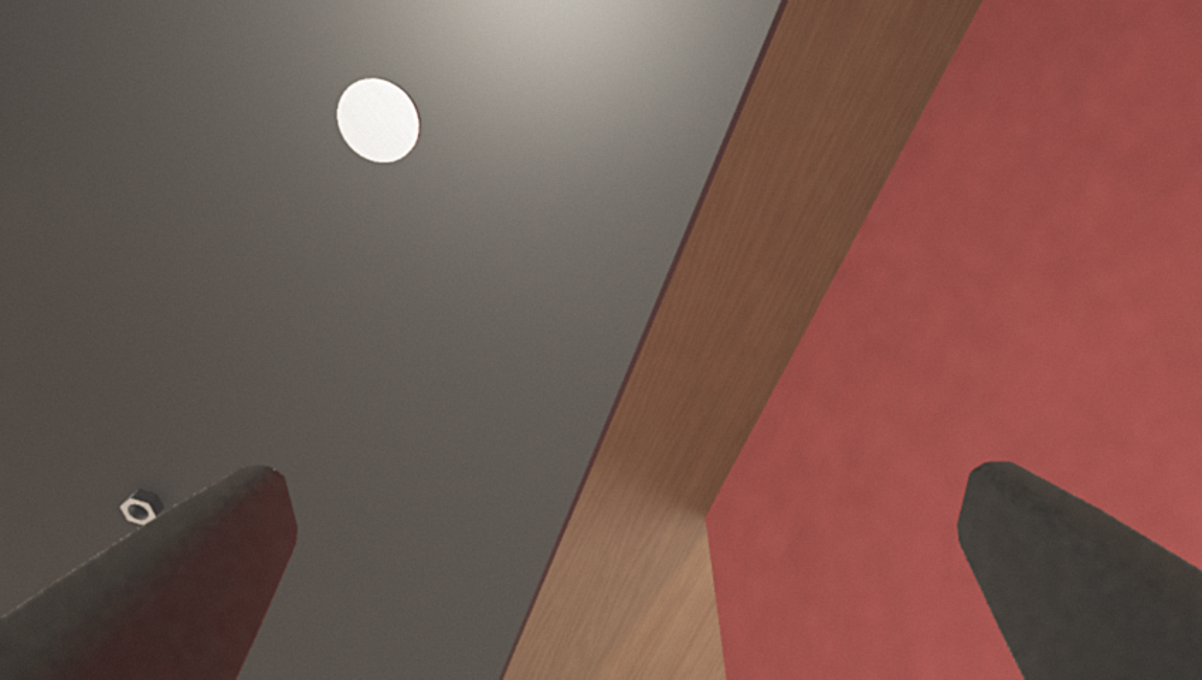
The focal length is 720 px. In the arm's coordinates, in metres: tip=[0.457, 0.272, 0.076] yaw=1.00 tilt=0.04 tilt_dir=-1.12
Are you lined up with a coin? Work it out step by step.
Coin: pixel (379, 119)
Spot straight below the gripper: (627, 234)
Offset right in the picture ≈ -0.059 m
Offset up in the picture ≈ 0.029 m
Picture right, in the arm's axes = (cos(yaw), sin(yaw)) = (cos(1.00), sin(1.00)) = (0.540, 0.841)
Picture up, in the arm's axes = (-sin(yaw), cos(yaw)) = (-0.841, 0.540)
Move = offset right * picture right + offset up * picture up = -0.059 * (0.540, 0.841) + 0.029 * (-0.841, 0.540) = (-0.056, -0.034) m
Goal = tip + move = (0.457, 0.272) + (-0.056, -0.034) = (0.401, 0.238) m
Distance to move = sqrt((-0.056)^2 + (-0.034)^2) = 0.066 m
Lined up (within 0.02 m)? 0.066 >= 0.02, so no
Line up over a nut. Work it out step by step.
Nut: pixel (143, 512)
Spot straight below the gripper: (627, 234)
Offset right in the picture ≈ -0.156 m
Offset up in the picture ≈ -0.093 m
Picture right, in the arm's axes = (cos(yaw), sin(yaw)) = (cos(1.00), sin(1.00)) = (0.540, 0.841)
Picture up, in the arm's axes = (-sin(yaw), cos(yaw)) = (-0.841, 0.540)
Move = offset right * picture right + offset up * picture up = -0.156 * (0.540, 0.841) + (-0.093) * (-0.841, 0.540) = (-0.006, -0.181) m
Goal = tip + move = (0.457, 0.272) + (-0.006, -0.181) = (0.451, 0.091) m
Distance to move = sqrt((-0.006)^2 + (-0.181)^2) = 0.181 m
Already lined up (within 0.02 m)? 0.181 >= 0.02, so no
